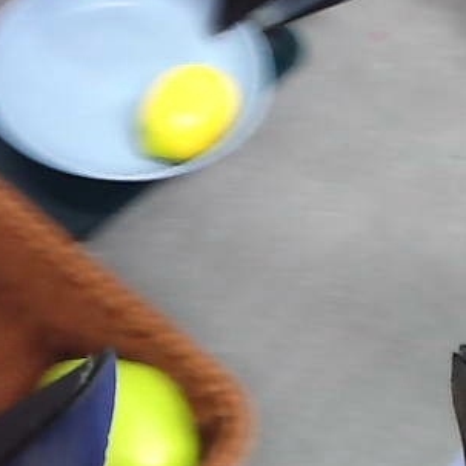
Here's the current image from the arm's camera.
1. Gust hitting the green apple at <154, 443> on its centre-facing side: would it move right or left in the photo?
Left.
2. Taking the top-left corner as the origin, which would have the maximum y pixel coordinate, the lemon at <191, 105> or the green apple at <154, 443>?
The green apple.
